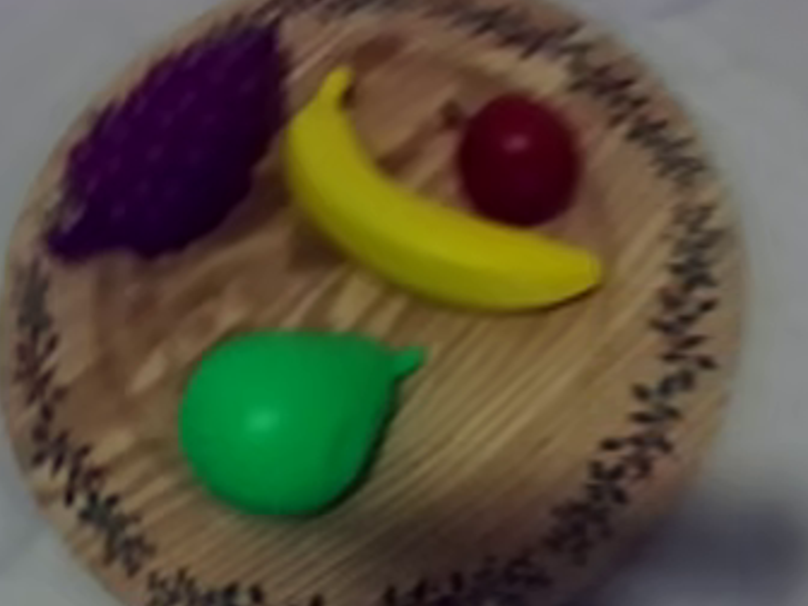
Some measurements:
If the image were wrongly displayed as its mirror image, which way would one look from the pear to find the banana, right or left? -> Left.
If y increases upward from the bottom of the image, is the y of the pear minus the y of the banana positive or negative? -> Negative.
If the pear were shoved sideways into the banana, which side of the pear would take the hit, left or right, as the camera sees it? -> Right.
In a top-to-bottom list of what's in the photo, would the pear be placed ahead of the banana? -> No.
